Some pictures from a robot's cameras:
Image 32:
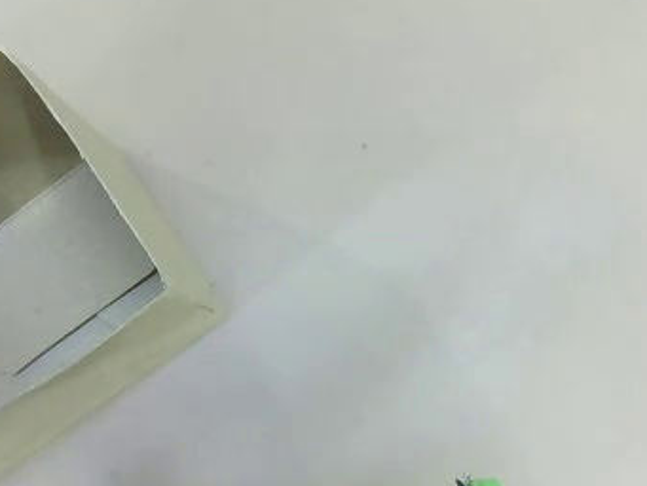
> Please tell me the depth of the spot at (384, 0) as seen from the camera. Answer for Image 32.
268 millimetres
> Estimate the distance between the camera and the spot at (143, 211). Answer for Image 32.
214 millimetres
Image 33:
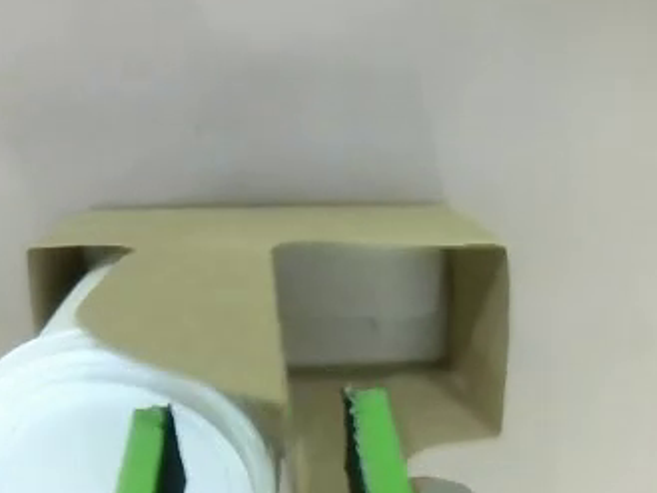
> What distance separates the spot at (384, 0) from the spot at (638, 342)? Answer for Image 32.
164 millimetres
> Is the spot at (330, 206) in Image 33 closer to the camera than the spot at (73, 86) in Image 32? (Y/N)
N
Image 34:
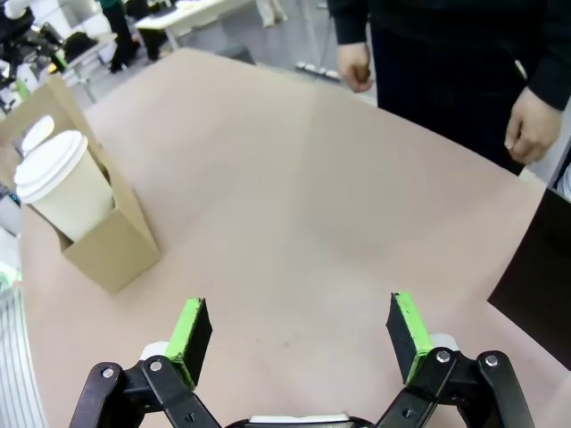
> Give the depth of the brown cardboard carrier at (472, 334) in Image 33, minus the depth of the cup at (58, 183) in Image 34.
88 millimetres
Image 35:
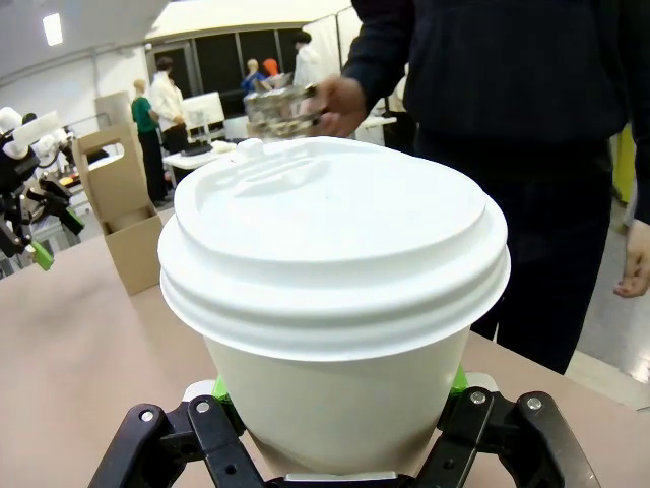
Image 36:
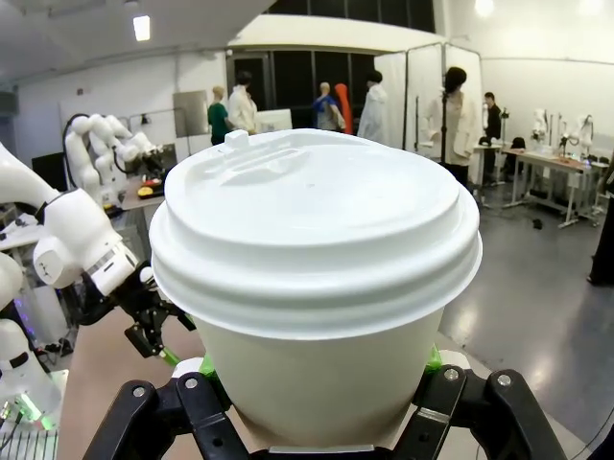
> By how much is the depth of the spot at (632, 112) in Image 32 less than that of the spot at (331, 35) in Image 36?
5814 millimetres
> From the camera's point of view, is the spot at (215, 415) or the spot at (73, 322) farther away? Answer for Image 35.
The spot at (73, 322)
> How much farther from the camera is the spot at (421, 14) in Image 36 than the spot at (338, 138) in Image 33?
6082 millimetres
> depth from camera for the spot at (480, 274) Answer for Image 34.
257 millimetres
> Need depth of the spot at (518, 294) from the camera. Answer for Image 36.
2449 millimetres
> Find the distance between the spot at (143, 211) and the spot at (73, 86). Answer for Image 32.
88 millimetres
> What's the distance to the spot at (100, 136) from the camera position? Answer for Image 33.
327 millimetres
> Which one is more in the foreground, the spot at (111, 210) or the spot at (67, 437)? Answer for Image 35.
The spot at (67, 437)
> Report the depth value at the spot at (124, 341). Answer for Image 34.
303 millimetres
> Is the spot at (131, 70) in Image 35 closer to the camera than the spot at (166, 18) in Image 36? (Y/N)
N
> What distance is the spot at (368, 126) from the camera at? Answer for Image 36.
3491 millimetres
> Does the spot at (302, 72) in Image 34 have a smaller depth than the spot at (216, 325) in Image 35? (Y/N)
N
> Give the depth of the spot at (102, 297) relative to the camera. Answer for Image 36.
488 millimetres
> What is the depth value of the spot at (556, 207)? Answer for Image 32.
247 millimetres
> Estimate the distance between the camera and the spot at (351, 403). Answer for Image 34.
223 millimetres
